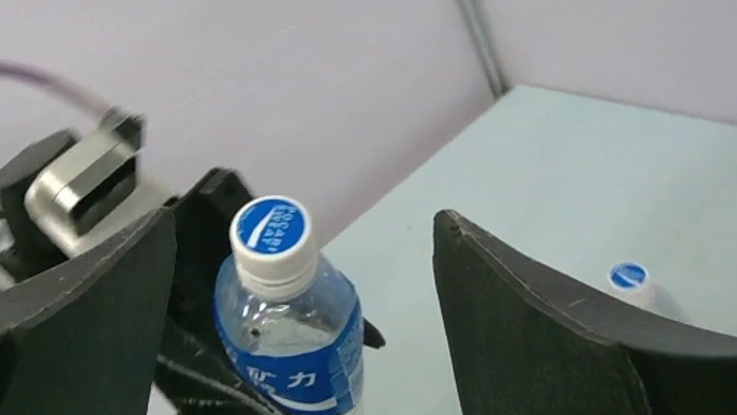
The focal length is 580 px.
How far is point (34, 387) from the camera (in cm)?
7.3
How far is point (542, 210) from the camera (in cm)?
80.5
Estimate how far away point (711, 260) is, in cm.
62.4
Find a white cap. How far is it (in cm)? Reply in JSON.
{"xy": [276, 254], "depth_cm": 19.8}
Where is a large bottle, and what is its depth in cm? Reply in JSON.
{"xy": [289, 314], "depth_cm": 21.5}
